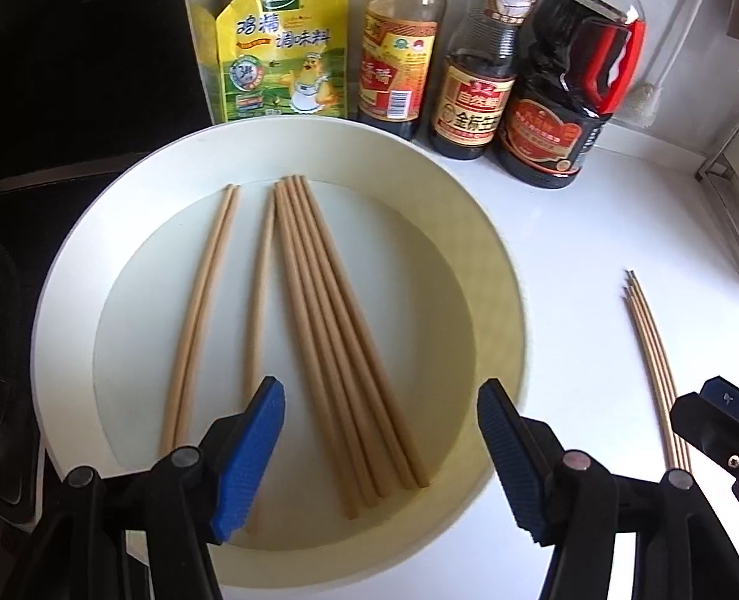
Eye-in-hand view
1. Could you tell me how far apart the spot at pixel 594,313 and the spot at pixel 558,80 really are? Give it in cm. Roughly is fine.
I get 20 centimetres.
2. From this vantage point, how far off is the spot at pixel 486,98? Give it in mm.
282 millimetres, roughly.
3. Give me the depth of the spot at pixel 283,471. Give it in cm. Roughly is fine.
About 19 centimetres from the camera.
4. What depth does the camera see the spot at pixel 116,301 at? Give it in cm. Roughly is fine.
Depth: 23 centimetres.
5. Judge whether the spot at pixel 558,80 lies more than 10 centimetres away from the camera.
Yes
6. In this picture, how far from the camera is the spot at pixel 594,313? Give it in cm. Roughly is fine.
The spot at pixel 594,313 sits about 28 centimetres away.
